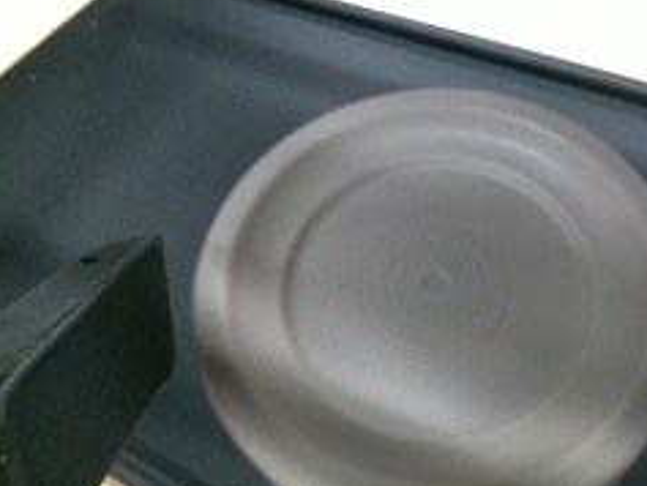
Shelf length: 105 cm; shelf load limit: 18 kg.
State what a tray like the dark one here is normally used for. Holding or carrying items
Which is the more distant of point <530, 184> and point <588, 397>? point <530, 184>
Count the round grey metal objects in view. One
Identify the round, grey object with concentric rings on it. It looks like a metal plate or shallow dish, possibly seen from its underside.
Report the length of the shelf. The shelf is 105 cm long.
